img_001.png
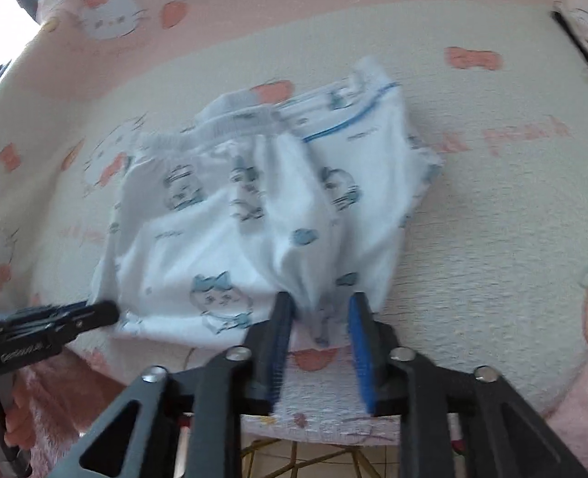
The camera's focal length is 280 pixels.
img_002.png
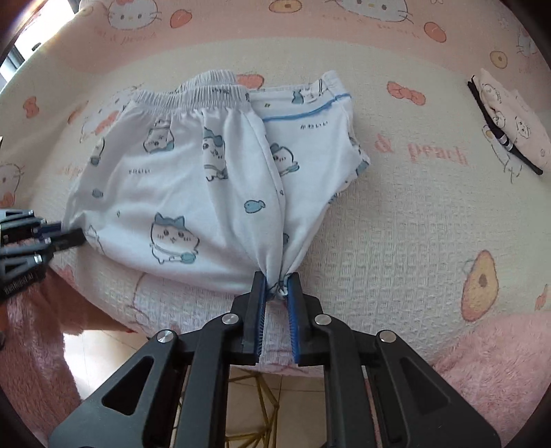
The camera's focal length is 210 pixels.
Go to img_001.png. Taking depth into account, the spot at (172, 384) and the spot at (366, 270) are 9 cm apart.
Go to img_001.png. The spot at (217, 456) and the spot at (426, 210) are 16 cm apart.
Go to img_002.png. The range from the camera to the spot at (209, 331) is 7 cm.
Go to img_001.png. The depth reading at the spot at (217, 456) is 4 cm.
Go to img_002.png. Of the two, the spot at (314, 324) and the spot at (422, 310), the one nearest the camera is the spot at (314, 324).
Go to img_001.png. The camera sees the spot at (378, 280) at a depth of 13 cm.
